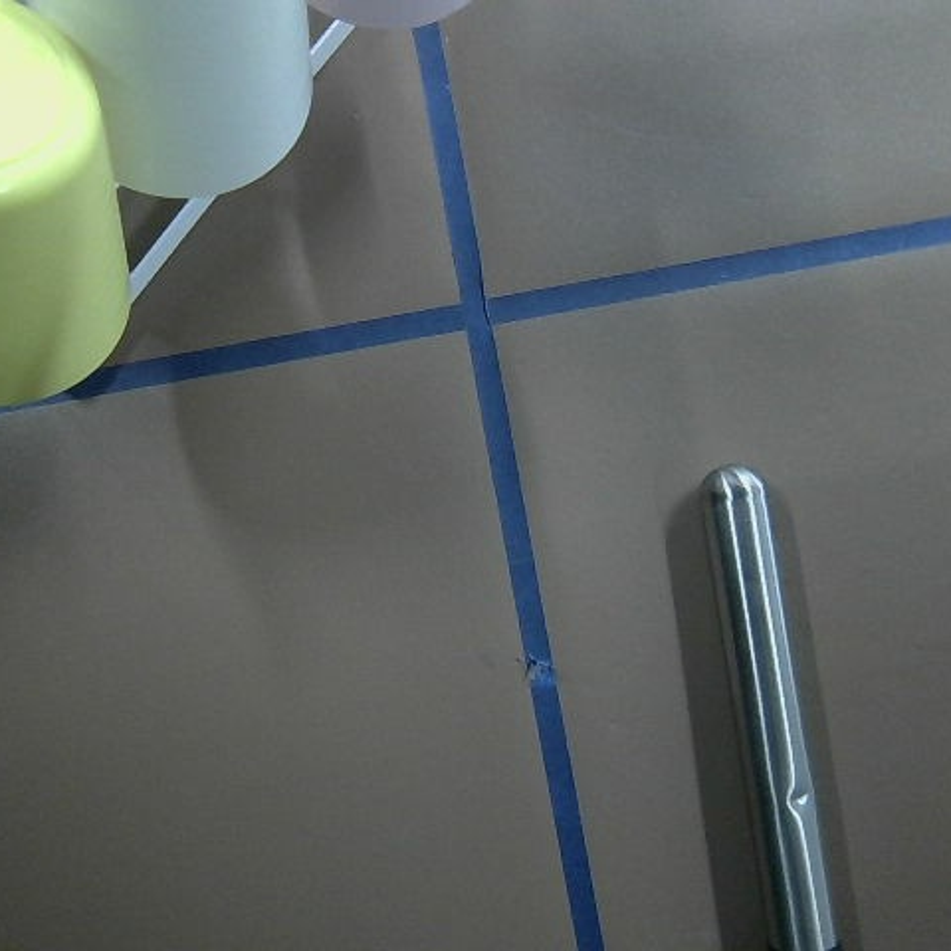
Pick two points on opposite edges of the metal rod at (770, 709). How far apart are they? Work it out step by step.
True size ≈ 1.9 cm
Edges: (744, 714), (798, 705)
Apparent size = √((798 - 744)² + (714 - 705)²) = 55 px
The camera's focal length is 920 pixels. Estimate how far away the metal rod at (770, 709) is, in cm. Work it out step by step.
Depth = focal length · true size / apparent size = 920 · 1.9 / 55 = 31.8 cm
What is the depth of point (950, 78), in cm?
33.9
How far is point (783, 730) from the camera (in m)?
0.32
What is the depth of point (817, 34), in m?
0.34
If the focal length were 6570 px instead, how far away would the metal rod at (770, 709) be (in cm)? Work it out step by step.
Depth = focal length · true size / apparent size = 6570 · 1.9 / 55 = 227.0 cm
